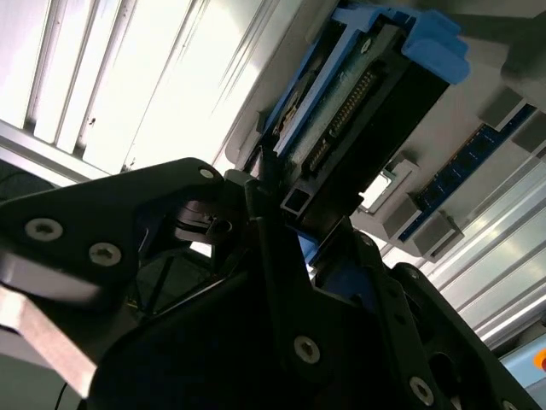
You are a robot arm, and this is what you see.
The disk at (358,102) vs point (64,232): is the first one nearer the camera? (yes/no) no
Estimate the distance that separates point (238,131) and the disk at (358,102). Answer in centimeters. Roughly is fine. 16
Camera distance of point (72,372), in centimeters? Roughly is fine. 6
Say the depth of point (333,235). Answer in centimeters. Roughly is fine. 13
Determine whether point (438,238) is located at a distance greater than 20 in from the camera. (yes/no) no
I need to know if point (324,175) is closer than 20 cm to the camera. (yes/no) yes
